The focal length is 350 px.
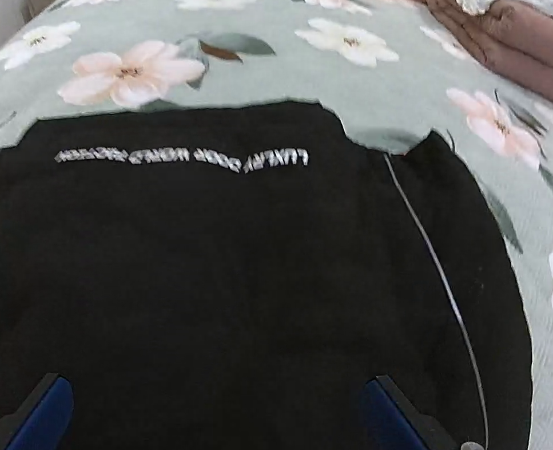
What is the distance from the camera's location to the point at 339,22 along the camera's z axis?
2.378ft

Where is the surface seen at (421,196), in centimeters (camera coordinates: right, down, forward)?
(15.0, -3.3, 34.3)

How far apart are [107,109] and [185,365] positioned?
1.227 ft

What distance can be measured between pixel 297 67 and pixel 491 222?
39.7 centimetres

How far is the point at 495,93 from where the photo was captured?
67.8cm

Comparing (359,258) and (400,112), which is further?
(400,112)

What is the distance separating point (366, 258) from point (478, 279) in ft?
0.340

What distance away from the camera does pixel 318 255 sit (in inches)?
10.55

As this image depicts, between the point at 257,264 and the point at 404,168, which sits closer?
the point at 257,264

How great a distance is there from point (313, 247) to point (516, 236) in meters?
0.327

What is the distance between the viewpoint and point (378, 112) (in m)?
0.494

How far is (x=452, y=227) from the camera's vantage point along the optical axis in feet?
0.995

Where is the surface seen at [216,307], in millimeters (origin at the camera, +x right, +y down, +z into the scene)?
(-40, 55, 227)

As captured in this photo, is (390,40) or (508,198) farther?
(390,40)

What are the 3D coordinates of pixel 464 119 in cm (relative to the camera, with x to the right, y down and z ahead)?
(33.9, -19.6, 54.7)

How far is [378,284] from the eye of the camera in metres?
0.269

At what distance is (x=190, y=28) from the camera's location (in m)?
0.603

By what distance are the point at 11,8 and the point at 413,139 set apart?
184.3 centimetres

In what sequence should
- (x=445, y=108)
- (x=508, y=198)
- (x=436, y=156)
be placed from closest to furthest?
(x=436, y=156) → (x=508, y=198) → (x=445, y=108)

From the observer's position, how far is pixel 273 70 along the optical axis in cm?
52.4

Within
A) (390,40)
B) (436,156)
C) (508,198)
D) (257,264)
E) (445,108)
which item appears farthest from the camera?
(390,40)

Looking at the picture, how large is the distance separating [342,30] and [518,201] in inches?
19.93

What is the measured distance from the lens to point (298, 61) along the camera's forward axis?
55.5 cm
